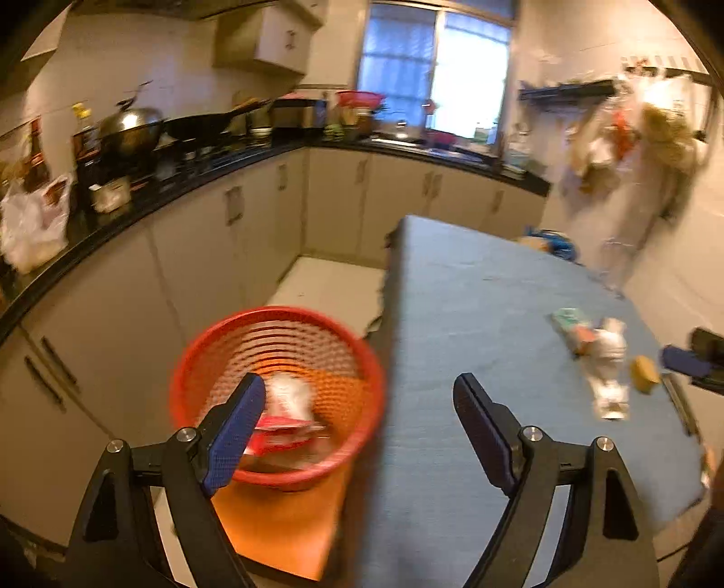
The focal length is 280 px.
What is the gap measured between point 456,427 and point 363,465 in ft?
0.31

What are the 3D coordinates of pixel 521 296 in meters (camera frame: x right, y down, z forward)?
(0.289, -0.008, 0.440)

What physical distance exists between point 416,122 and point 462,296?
1.89m

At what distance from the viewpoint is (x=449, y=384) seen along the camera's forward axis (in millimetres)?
275

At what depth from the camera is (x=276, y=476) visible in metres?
0.18

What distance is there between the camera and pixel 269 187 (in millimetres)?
1115

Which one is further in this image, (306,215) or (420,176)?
(306,215)

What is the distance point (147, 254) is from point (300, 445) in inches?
23.79

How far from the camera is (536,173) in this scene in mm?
1422

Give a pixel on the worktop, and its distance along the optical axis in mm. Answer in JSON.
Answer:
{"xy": [475, 294], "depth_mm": 420}

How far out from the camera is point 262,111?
141.7 centimetres

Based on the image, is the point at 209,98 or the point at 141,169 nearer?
the point at 141,169

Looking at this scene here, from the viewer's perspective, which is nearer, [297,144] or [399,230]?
[399,230]

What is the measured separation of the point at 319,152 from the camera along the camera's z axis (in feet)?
4.63

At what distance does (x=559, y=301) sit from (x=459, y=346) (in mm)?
314

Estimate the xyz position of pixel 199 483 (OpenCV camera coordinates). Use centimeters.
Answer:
(-4.2, 4.8, 5.2)

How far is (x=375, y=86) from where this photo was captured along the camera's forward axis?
165.9 cm

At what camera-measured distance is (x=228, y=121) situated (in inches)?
33.83
